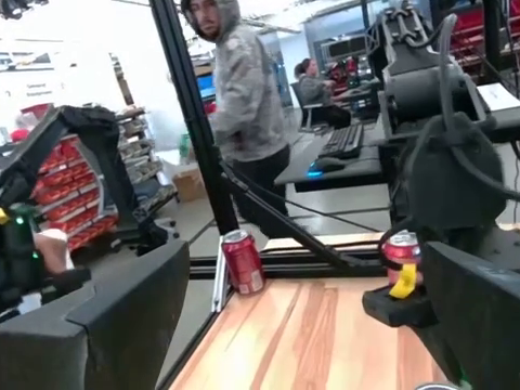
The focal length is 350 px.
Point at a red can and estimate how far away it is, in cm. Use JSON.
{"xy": [242, 256], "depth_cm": 67.2}
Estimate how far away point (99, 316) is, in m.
0.061
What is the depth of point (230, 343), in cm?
57.9
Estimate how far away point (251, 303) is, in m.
0.676
